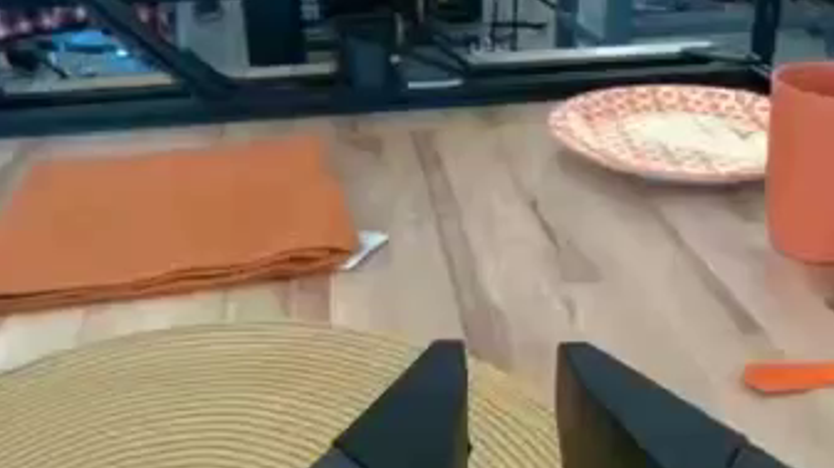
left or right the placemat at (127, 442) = left
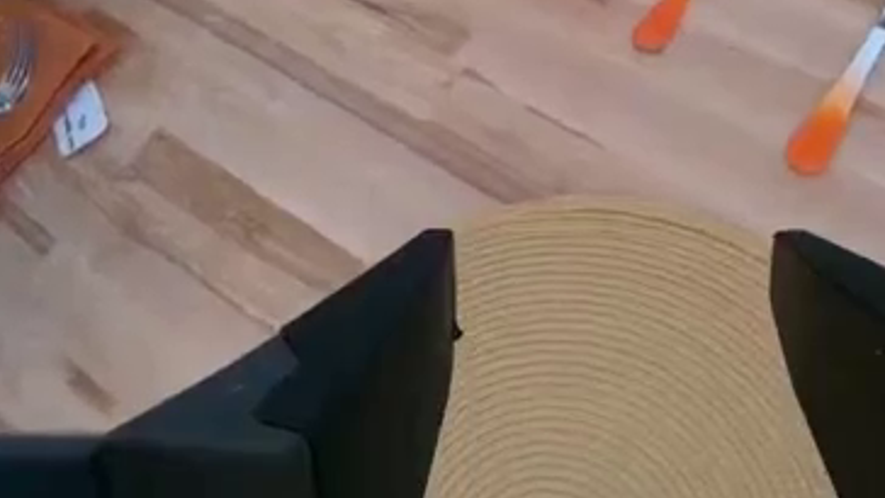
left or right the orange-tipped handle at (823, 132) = right
